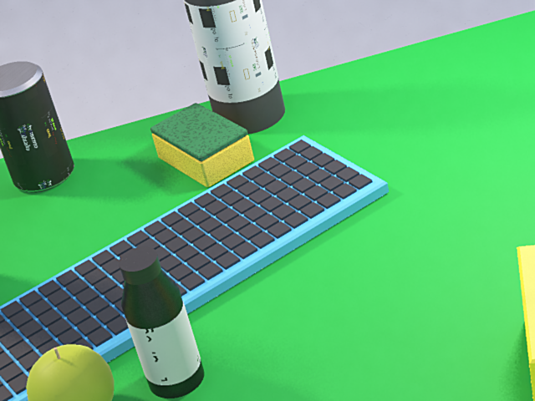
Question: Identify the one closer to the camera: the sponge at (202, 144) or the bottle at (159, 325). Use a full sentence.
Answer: Comparing the sponge at (202, 144) with the bottle at (159, 325), the nearer to the camera is the bottle.

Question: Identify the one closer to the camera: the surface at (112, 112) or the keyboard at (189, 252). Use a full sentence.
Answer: Comparing the surface at (112, 112) with the keyboard at (189, 252), the nearer to the camera is the keyboard at (189, 252).

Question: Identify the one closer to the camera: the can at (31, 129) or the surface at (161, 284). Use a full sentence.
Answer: Comparing the can at (31, 129) with the surface at (161, 284), the nearer to the camera is the surface at (161, 284).

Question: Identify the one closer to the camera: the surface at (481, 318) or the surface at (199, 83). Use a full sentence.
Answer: Comparing the surface at (481, 318) with the surface at (199, 83), the nearer to the camera is the surface at (481, 318).

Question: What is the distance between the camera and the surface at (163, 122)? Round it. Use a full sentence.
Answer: The distance between the lens and the surface at (163, 122) is 4 feet.

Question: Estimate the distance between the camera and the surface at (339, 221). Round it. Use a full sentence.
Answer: From the lens, the surface at (339, 221) is about 4 feet away.

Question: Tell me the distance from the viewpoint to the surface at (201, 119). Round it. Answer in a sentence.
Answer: The distance between the camera and the surface at (201, 119) comes out to 4 feet.

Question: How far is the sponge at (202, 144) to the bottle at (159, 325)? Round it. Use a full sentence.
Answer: The straight-line distance between the sponge at (202, 144) and the bottle at (159, 325) is 1 foot.

